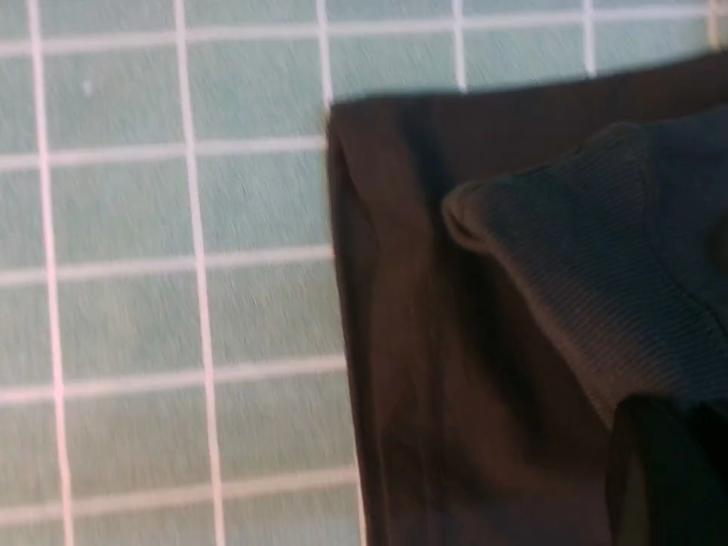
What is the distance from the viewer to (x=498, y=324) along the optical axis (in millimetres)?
225

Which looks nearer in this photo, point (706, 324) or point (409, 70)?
point (706, 324)

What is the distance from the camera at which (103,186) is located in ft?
0.751

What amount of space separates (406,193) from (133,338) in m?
0.100

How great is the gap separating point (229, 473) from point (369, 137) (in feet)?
0.390

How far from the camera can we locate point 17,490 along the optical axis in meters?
0.223

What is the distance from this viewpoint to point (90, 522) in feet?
0.733

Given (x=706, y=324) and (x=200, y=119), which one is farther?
(x=200, y=119)

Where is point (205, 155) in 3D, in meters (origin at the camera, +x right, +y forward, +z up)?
(-0.052, 0.230, 0.038)

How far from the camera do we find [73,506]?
224 millimetres

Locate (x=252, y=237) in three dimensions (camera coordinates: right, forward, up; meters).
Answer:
(-0.037, 0.229, 0.012)

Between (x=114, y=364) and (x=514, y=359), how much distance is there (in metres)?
0.129

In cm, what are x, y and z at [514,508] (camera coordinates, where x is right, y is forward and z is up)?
(4.9, 22.1, -7.7)

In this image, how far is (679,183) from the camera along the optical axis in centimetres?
22.3

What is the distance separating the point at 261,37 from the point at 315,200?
0.057 metres

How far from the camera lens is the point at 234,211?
0.229 m

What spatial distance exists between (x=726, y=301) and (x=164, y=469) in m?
0.188

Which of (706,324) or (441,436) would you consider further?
(441,436)

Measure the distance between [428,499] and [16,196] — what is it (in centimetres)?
16.4

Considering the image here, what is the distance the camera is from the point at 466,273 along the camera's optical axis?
0.226 metres

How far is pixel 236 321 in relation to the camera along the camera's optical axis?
22.8 centimetres
